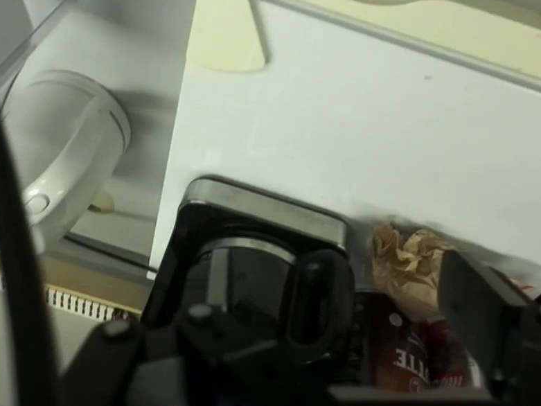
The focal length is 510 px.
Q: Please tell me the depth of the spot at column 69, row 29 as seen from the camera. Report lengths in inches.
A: 25.3 in
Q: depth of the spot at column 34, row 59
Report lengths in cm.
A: 67.9 cm
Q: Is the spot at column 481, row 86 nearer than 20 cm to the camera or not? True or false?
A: false
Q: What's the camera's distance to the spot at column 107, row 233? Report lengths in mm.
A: 915 mm
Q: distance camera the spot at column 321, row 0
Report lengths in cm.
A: 41.9 cm
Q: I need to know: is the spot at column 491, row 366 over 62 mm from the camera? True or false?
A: true
